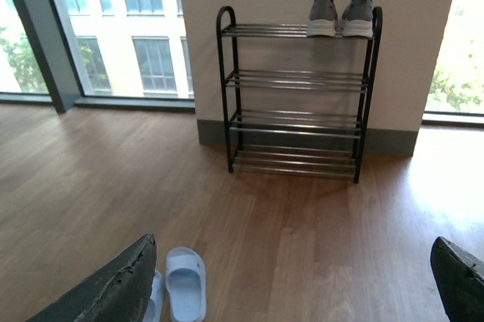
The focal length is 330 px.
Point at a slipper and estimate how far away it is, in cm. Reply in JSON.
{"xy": [186, 269], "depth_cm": 73.9}
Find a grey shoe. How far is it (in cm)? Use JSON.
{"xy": [322, 17], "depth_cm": 91.9}
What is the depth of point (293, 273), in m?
0.779
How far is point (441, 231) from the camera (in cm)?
90.0
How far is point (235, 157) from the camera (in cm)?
121.4
